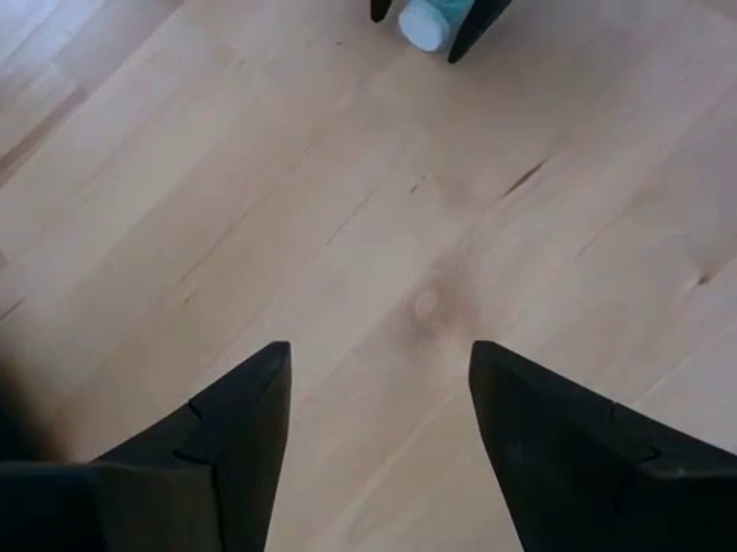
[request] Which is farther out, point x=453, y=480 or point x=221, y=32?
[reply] point x=221, y=32
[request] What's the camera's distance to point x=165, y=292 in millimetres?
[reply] 263
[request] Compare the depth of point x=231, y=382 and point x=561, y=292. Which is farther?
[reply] point x=561, y=292
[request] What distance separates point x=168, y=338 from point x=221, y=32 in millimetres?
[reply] 189
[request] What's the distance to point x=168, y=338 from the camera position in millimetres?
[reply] 256
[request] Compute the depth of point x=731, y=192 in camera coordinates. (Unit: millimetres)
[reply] 234
